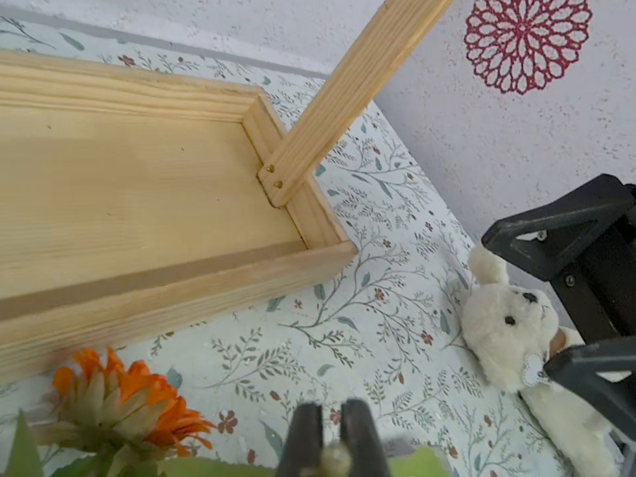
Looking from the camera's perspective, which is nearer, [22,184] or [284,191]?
[22,184]

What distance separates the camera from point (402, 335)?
530 mm

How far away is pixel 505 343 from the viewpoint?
0.54 m

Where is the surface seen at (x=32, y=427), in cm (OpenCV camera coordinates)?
(-16.4, 9.9, 28.5)

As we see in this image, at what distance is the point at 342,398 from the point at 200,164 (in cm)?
26.4

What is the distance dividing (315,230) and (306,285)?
0.198 ft

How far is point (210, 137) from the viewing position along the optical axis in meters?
0.52

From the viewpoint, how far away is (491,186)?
2.580ft

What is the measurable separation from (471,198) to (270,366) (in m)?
0.55

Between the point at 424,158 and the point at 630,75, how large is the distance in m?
0.37

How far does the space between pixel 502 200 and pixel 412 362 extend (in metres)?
0.39

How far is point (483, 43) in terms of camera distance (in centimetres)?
75.7

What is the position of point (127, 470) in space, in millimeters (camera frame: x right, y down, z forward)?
(-106, 119, 279)

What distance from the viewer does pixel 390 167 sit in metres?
0.74

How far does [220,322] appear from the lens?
1.324ft

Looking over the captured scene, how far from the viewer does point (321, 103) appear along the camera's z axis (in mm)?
449

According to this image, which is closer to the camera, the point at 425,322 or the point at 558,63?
the point at 425,322

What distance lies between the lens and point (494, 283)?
613mm

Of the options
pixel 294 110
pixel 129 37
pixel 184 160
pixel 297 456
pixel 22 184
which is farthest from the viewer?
pixel 294 110

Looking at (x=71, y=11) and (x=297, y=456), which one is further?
(x=71, y=11)

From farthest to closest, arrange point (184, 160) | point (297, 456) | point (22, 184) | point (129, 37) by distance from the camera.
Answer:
1. point (129, 37)
2. point (184, 160)
3. point (22, 184)
4. point (297, 456)

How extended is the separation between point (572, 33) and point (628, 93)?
12.2cm

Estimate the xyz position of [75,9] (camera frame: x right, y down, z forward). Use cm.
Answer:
(-28.9, -25.8, 52.1)
